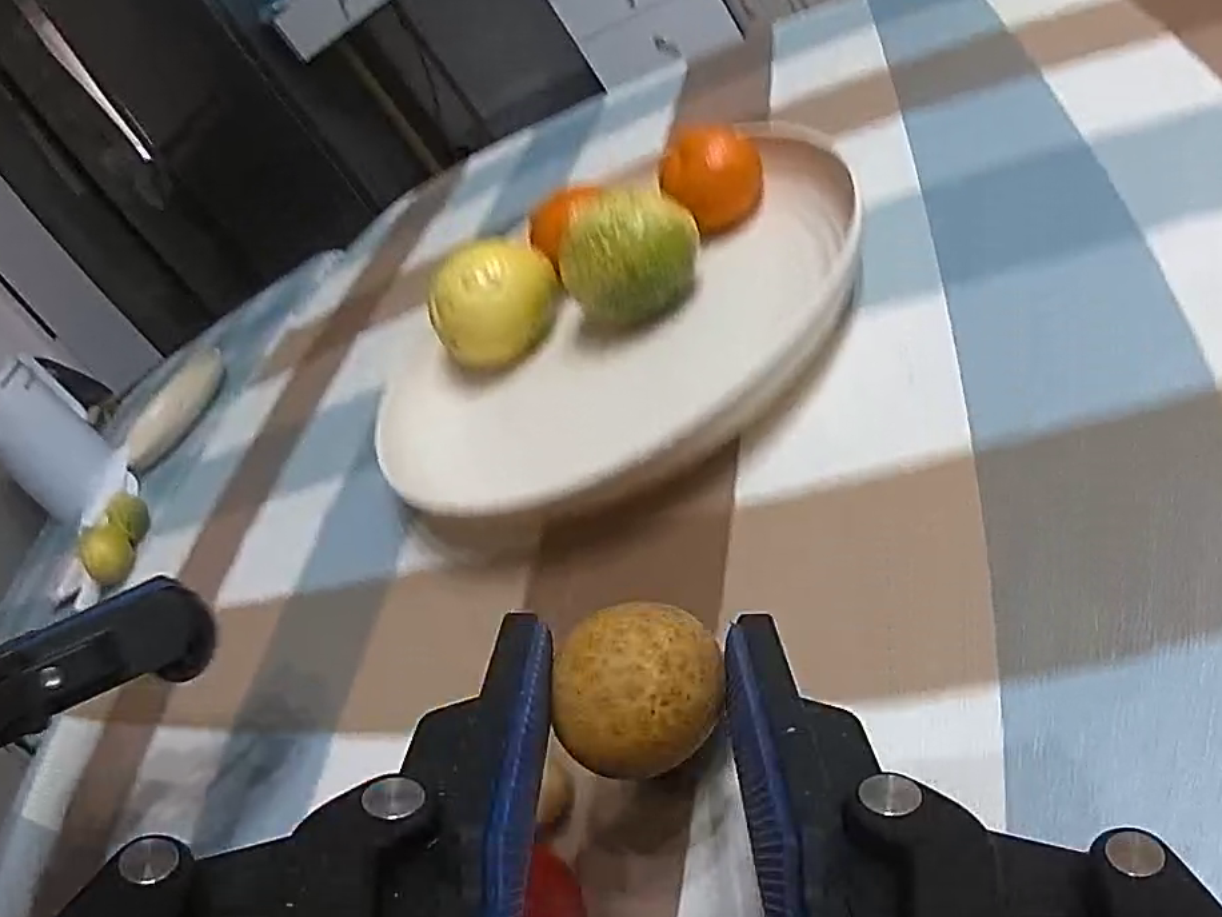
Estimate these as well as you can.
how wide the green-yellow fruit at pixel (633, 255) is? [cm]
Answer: approximately 4.8 cm
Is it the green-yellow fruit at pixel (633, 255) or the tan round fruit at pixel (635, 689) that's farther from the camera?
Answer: the green-yellow fruit
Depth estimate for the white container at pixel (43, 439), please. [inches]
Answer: approximately 36.9 in
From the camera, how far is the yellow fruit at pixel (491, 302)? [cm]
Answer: approximately 30.4 cm
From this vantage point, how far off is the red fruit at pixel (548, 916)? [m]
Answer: approximately 0.139 m
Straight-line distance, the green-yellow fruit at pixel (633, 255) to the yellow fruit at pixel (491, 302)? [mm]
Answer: approximately 64 mm
